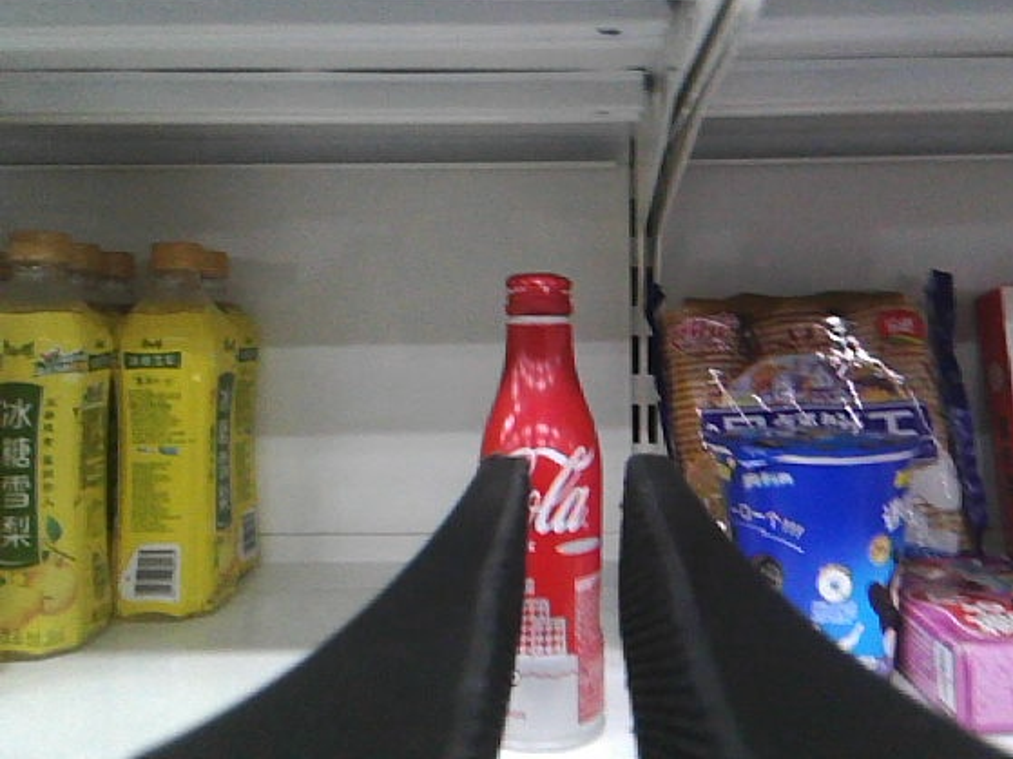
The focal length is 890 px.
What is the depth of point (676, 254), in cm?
66.0
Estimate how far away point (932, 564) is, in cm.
50.4
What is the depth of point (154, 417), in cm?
52.5
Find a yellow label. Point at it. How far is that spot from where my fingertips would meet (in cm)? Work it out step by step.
Where the fingertips would meet: pixel (583, 516), depth ≈ 12.0 cm
Yellow label: pixel (55, 352), depth ≈ 48.0 cm
Forward = object depth - fingertip depth = 48.0 - 12.0 = 36.0 cm
Right of the fingertips ≈ -28.2 cm
Down from the fingertips ≈ 0.1 cm
Total distance = sqrt(forward^2 + right^2 + down^2) = sqrt(36.0^2 + (-28.2)^2 + 0.1^2) = 45.7 cm
